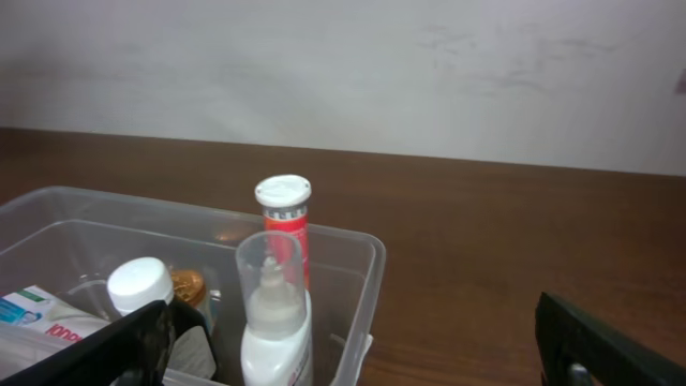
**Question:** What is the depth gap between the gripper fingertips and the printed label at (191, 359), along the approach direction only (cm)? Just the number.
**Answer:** 8.6

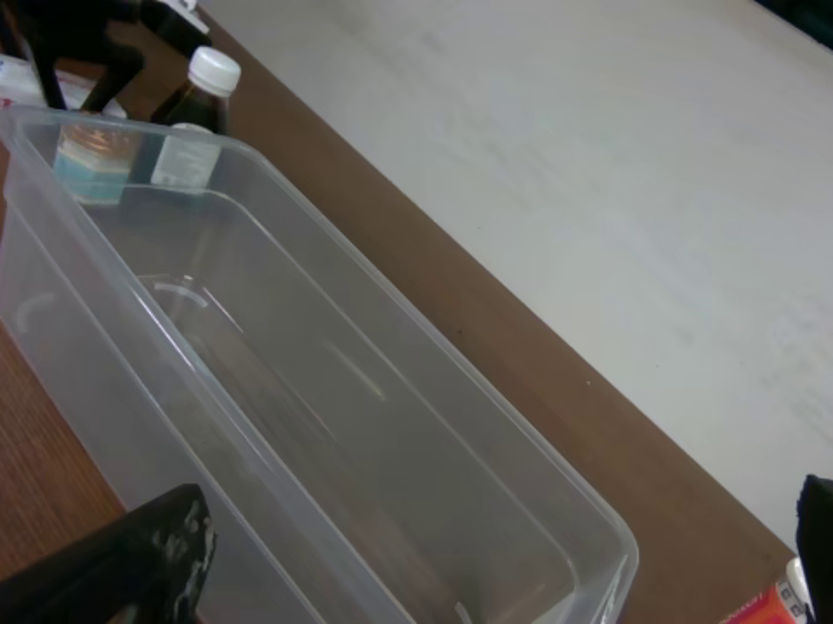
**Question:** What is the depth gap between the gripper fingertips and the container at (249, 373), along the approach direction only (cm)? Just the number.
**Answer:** 21.6

